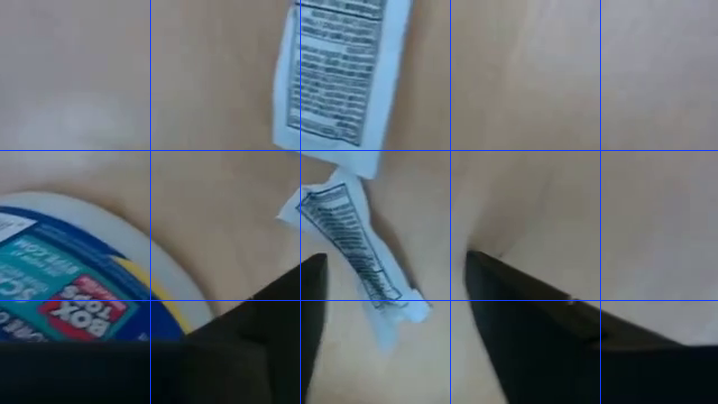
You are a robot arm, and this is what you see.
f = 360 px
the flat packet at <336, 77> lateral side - Left.
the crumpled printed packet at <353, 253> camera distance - 11 centimeters.
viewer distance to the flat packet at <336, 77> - 9 centimeters.
